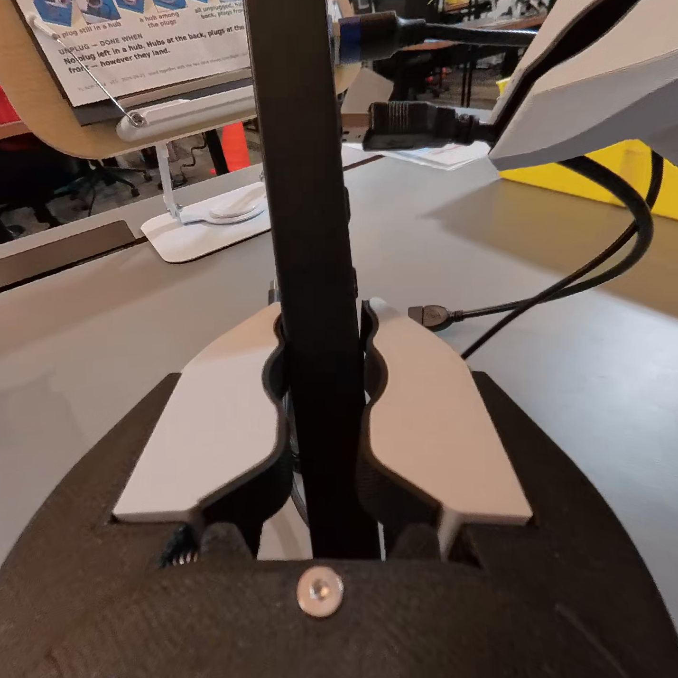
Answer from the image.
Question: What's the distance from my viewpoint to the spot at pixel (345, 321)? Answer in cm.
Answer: 10.7 centimeters.

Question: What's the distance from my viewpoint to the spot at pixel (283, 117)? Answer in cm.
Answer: 9.6 centimeters.

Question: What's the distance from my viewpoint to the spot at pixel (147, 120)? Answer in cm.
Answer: 30.6 centimeters.

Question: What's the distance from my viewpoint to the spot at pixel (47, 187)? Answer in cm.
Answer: 182.9 centimeters.

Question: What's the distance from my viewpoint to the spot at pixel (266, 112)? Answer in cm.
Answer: 9.6 centimeters.

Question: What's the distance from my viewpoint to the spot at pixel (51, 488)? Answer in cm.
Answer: 21.5 centimeters.

